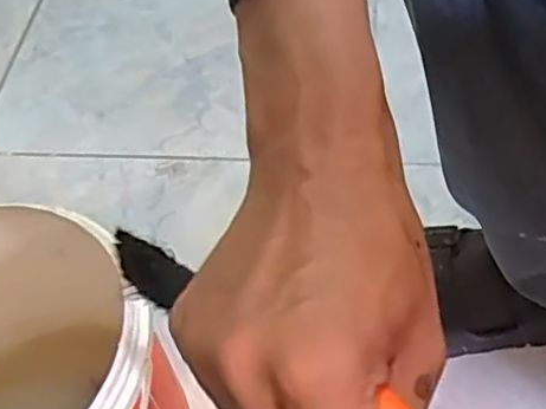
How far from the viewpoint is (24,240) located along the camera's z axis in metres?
0.486

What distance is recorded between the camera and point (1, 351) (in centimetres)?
56.5

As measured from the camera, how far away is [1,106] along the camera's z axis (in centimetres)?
77.6

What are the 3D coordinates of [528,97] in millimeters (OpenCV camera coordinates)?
(121, -51, 330)

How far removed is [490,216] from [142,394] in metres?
0.209

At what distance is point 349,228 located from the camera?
0.234 metres

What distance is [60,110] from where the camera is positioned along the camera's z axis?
76.5cm

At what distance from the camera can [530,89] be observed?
0.326 m

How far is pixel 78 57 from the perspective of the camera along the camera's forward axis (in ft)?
2.711

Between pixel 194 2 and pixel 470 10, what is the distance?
23.78 inches

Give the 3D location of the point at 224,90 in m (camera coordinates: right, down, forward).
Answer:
(-0.050, -0.122, 0.762)

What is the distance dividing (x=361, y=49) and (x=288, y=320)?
99 mm

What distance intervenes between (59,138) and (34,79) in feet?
0.320

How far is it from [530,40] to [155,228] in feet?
1.422

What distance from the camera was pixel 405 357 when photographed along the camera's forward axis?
24.2 centimetres

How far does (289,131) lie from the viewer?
0.836ft

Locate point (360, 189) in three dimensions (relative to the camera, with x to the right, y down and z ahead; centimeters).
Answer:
(3.0, -0.5, 24.2)
